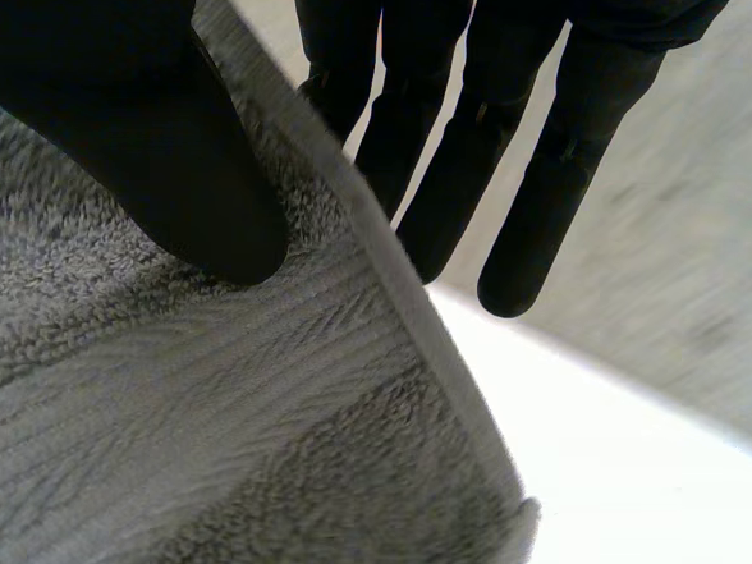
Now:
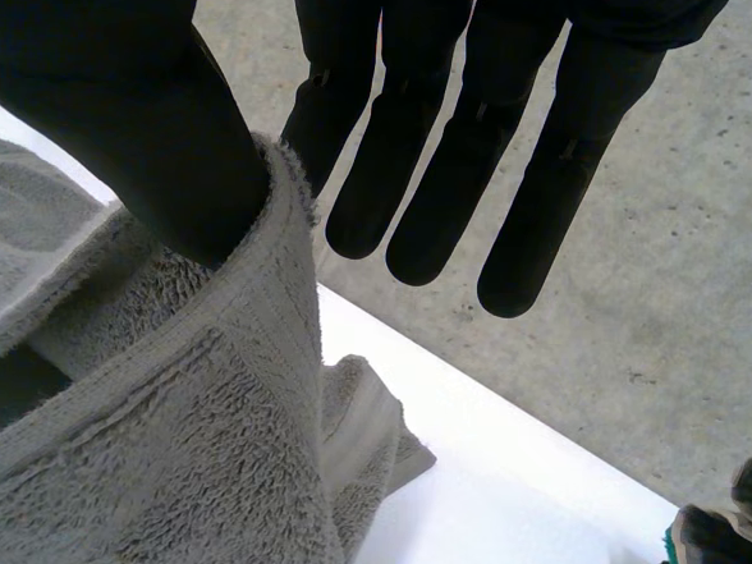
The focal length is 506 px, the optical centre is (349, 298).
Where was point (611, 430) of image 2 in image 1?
out of view
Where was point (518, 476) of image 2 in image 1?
out of view
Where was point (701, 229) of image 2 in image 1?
out of view
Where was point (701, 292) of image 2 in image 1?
out of view
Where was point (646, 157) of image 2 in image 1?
out of view
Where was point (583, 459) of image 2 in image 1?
out of view
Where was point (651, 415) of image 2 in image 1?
out of view
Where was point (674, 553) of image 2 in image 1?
out of view
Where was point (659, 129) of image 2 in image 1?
out of view
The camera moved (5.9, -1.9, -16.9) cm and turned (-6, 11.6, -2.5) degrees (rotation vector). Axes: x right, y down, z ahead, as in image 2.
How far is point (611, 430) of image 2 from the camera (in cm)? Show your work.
Same point in image 1: out of view, so can't triangulate
Depth by eye: about 58.1 cm
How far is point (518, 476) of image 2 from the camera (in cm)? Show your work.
Same point in image 1: out of view, so can't triangulate
Depth by eye: about 45.3 cm
